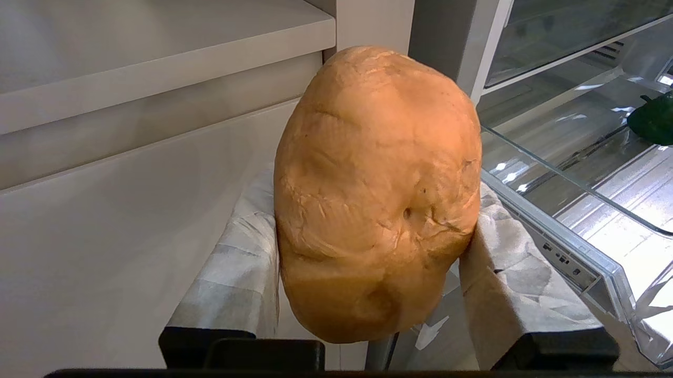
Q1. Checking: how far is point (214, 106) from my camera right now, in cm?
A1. Roughly 22.7 centimeters.

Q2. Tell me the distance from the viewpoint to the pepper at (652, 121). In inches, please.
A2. That's 20.8 inches.

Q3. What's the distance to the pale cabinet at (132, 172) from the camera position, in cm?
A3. It's roughly 21.6 centimeters from the lens.

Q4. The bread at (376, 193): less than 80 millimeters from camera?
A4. No

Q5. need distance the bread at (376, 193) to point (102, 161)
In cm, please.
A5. That's roughly 18.5 centimeters.

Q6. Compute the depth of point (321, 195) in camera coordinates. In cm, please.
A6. It's about 10.6 centimeters away.

